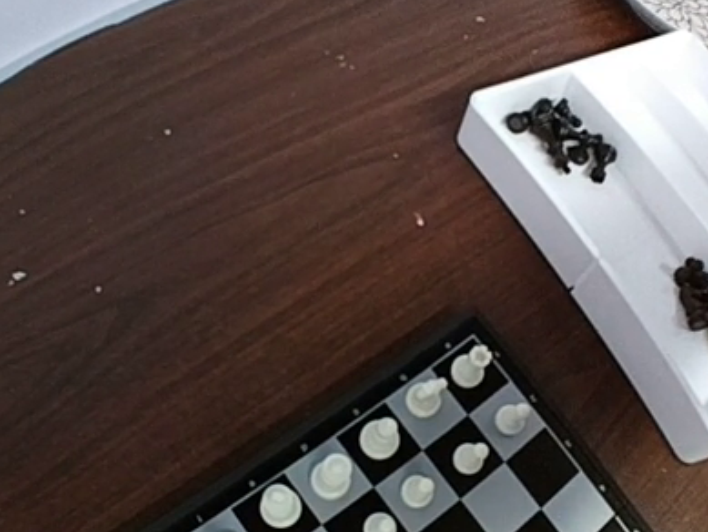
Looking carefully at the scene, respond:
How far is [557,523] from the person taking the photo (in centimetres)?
28.6

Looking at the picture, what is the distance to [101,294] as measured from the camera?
0.335 m

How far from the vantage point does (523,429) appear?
0.310 m

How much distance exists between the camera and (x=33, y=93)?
40.5 cm

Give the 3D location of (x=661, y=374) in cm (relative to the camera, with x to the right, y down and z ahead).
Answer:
(17.7, 5.8, 31.8)

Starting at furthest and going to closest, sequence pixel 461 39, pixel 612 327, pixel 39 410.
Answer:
pixel 461 39
pixel 612 327
pixel 39 410

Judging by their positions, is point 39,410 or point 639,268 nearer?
point 39,410

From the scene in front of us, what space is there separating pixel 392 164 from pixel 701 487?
0.286 meters

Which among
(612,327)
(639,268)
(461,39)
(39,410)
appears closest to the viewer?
(39,410)

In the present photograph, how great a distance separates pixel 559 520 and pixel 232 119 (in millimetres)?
323

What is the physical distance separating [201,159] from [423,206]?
0.147 meters

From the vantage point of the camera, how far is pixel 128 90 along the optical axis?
41.4cm

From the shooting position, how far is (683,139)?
17.46 inches

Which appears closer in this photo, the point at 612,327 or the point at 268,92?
the point at 612,327

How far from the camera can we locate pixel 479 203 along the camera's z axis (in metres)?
0.396

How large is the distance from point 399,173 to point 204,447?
212 mm

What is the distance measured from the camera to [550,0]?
52.5 centimetres

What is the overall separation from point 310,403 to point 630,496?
0.635ft

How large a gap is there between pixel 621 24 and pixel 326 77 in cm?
30.6

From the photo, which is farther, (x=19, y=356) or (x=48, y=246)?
(x=48, y=246)

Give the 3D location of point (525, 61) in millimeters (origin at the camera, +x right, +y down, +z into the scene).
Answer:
(141, -168, 474)

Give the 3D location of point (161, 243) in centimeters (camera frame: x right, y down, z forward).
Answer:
(-11.5, -1.5, 35.6)

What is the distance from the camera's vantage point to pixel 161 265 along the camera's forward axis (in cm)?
34.9
